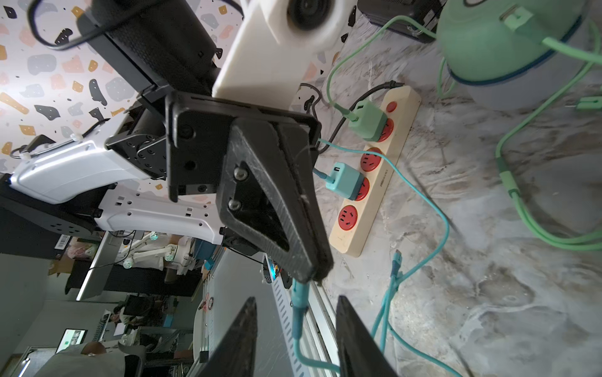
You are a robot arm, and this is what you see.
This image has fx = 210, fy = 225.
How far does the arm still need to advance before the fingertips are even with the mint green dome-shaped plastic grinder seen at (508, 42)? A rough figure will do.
13 centimeters
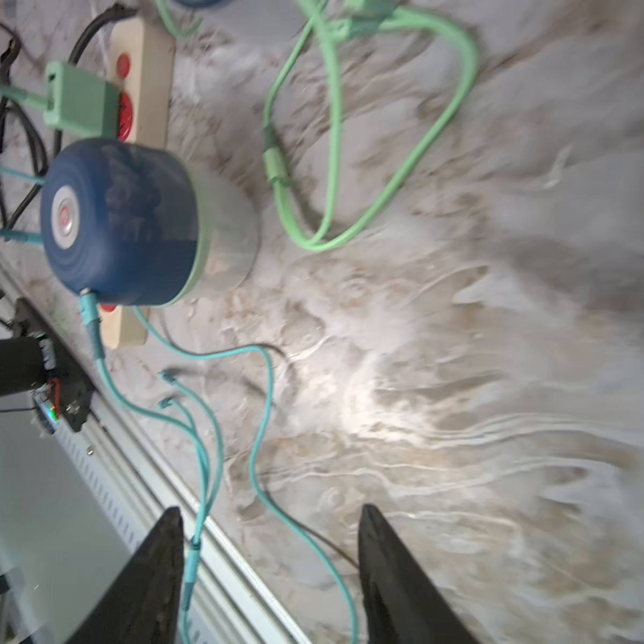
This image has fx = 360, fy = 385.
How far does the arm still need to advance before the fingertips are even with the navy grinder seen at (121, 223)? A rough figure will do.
11 centimeters
